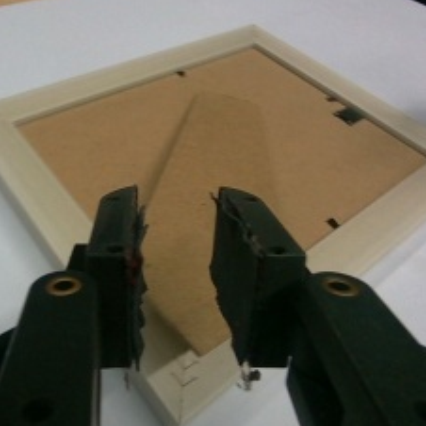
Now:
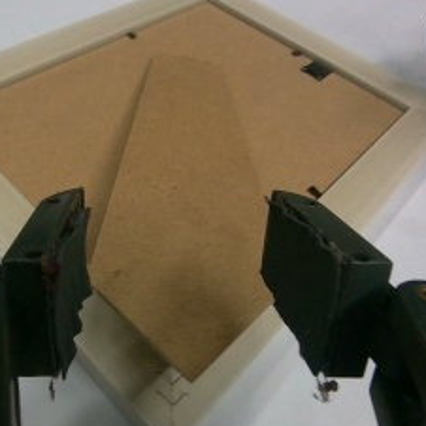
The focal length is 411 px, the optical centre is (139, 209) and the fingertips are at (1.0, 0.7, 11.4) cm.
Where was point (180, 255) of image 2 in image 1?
[201, 258]
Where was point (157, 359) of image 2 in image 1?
[174, 346]
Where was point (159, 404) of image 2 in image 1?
[171, 383]
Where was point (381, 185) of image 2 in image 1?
[397, 223]
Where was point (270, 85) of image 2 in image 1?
[302, 126]
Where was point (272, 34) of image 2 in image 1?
[309, 80]
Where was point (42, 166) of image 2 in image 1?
[93, 178]
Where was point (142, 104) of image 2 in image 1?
[183, 133]
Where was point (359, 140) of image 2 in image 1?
[381, 181]
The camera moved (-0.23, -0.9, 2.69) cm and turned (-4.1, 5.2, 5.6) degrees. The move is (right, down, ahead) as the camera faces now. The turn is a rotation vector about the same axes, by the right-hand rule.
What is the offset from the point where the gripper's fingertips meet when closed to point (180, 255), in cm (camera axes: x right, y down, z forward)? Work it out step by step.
Same point in image 1: (201, 258)
Lens distortion: small
Without the rotation = (201, 258) rotated by (4.1, -5.2, -5.6) degrees = (166, 224)
Disparity in y = 224 − 255 = -31 px
Pixels from centre = 224 − 209 = 15 px
Depth = (focal length × move down − pixels from centre × move ahead) ÷ disparity = (411 × (-0.9) − 15 × 2.69) ÷ (-31) = (-369.9 − 40.35) ÷ (-31) = -410.25 ÷ (-31) = 13.2 cm
Right of the camera = (x − centre x) × depth ÷ focal length = (180 − 139) × 13.2 ÷ 411 = 1.3 cm
Down from the camera = (y − centre y) × depth ÷ focal length = (255 − 209) × 13.2 ÷ 411 = 1.5 cm
From the fingertips = (right, down, depth) − fingertips = (1.3, 1.5, 13.2) − (1.0, 0.7, 11.4) = (0.3, 0.8, 1.8) cm
Between the fingers? no
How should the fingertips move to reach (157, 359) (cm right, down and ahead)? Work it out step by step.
Same point in image 1: (174, 346)
Lens distortion: small
Without the rotation = (174, 346) rotated by (4.1, -5.2, -5.6) degrees = (148, 311)
Disparity in y = 311 − 359 = -48 px
Pixels from centre = 311 − 209 = 102 px
Depth = (focal length × move down − pixels from centre × move ahead) ÷ disparity = (411 × (-0.9) − 102 × 2.69) ÷ (-48) = (-369.9 − 274.38) ÷ (-48) = -644.28 ÷ (-48) = 13.4 cm
Right of the camera = (x − centre x) × depth ÷ focal length = (157 − 139) × 13.4 ÷ 411 = 0.6 cm
Down from the camera = (y − centre y) × depth ÷ focal length = (359 − 209) × 13.4 ÷ 411 = 4.9 cm
From the fingertips = (right, down, depth) − fingertips = (0.6, 4.9, 13.4) − (1.0, 0.7, 11.4) = (-0.4, 4.2, 2.0) cm
Between the fingers? no
